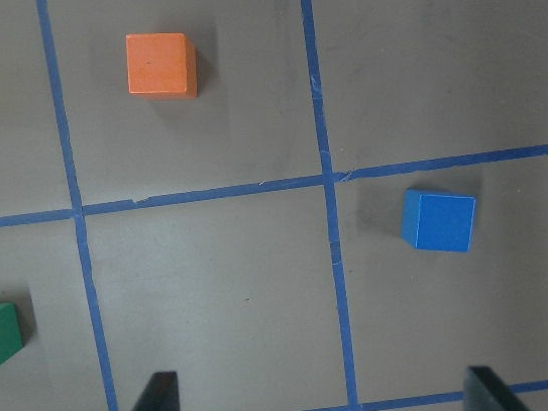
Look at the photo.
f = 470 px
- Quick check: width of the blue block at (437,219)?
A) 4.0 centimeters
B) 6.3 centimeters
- B
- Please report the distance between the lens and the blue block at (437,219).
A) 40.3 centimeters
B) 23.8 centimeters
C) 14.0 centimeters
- A
